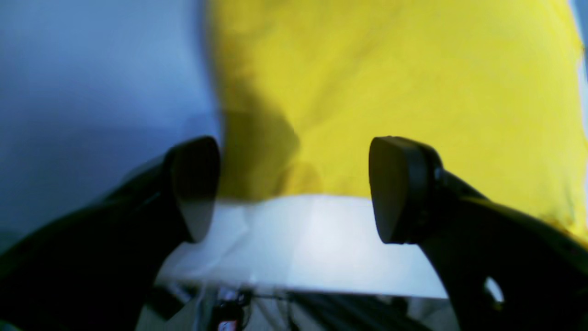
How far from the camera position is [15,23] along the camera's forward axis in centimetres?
8.0

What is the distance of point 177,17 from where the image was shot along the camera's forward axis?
4.04 inches

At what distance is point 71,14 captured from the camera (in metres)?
0.086

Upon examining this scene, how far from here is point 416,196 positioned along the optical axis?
0.231ft

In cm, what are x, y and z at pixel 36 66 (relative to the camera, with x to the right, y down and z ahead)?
(-8.9, -3.5, 8.3)

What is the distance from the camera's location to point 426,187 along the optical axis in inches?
2.74

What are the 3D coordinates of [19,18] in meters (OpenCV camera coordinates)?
(-0.093, -0.050, 0.080)

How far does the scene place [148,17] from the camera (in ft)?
0.319

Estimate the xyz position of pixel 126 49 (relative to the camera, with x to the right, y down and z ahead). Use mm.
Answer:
(-66, -45, 94)

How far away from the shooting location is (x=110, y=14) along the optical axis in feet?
0.302

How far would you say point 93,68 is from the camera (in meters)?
0.090

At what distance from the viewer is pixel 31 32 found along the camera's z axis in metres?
0.082
